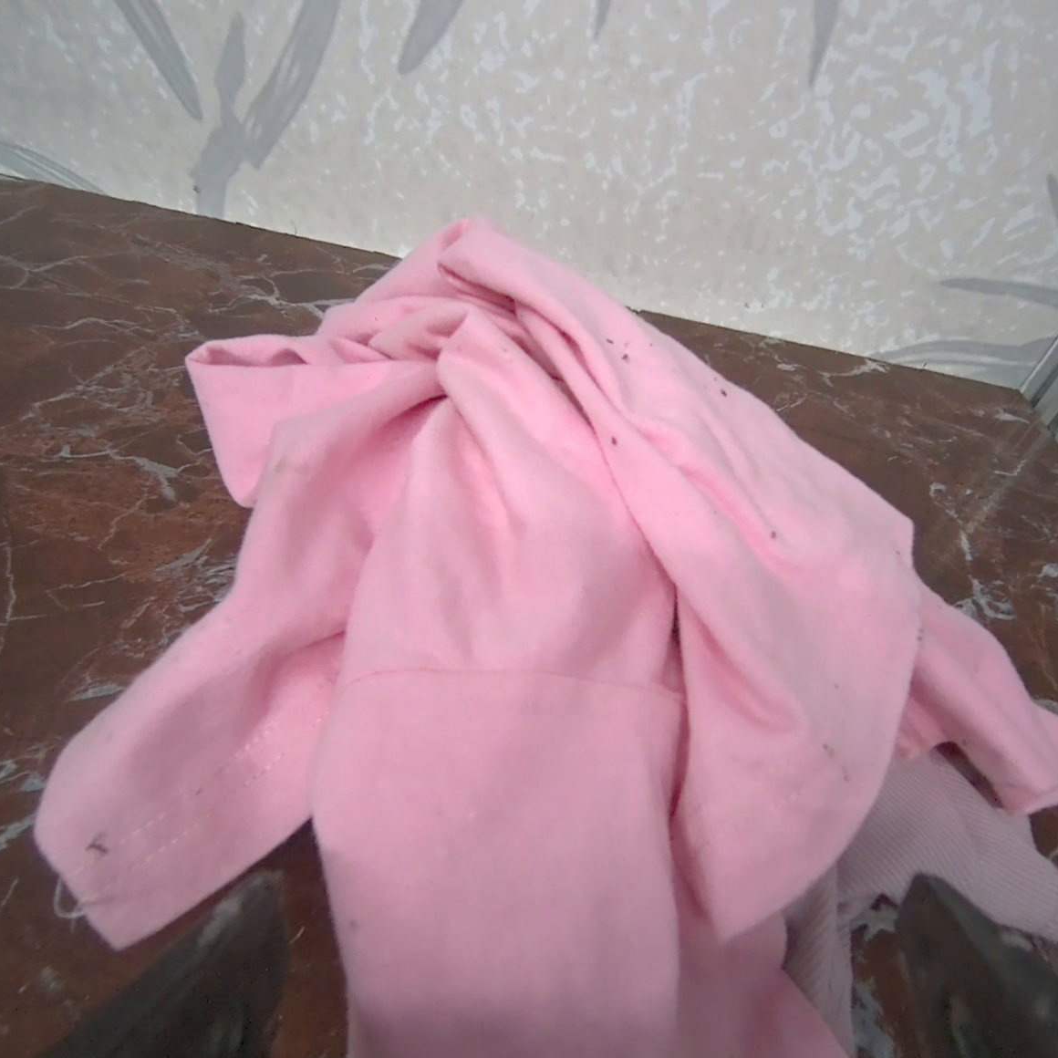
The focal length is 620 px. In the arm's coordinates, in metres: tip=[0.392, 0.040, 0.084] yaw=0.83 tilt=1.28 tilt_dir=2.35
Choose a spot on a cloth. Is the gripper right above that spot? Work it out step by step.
Cloth: pixel (575, 651)
Going straight down, the gripper lands at: (565, 933)
Offset right in the image ≈ -0.001 m
Offset up in the image ≈ 0.044 m
Image right, in the arm's axes = (cos(yaw), sin(yaw)) = (cos(0.83), sin(0.83)) = (0.675, 0.738)
Image up, in the arm's axes = (-sin(yaw), cos(yaw)) = (-0.738, 0.675)
Move = offset right × image right + offset up × image up = -0.001 × (0.675, 0.738) + 0.044 × (-0.738, 0.675) = (-0.033, 0.029) m
Goal = tip + move = (0.392, 0.040) + (-0.033, 0.029) = (0.359, 0.069) m
Length of the move = √((-0.033)² + 0.029²) = 0.044 m
Lined up (within 0.02 m)? 0.044 ≥ 0.02, so no
